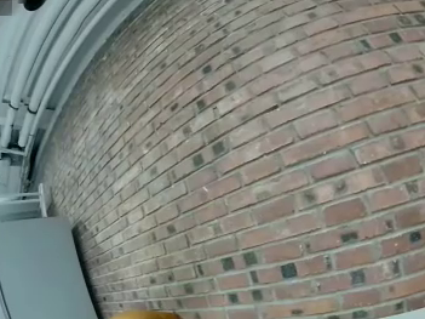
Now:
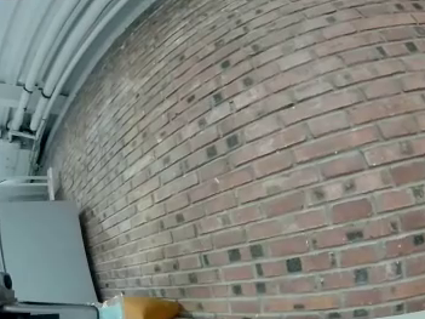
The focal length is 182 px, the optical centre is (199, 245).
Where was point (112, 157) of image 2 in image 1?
[100, 170]
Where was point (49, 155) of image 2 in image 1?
[39, 171]
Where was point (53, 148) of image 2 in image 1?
[43, 164]
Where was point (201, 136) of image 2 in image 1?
[187, 144]
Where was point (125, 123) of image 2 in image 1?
[111, 135]
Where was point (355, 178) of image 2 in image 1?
[346, 178]
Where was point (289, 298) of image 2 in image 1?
[287, 304]
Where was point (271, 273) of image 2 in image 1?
[267, 280]
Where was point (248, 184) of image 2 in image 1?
[237, 191]
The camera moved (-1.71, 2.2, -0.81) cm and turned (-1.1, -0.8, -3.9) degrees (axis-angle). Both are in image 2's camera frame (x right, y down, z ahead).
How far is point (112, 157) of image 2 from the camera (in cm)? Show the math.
In image 1: (100, 170)
Lens distortion: too large to triangulate
Estimated depth: about 88.4 cm
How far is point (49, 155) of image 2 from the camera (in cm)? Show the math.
In image 1: (39, 171)
Lens distortion: too large to triangulate
Estimated depth: about 163.5 cm
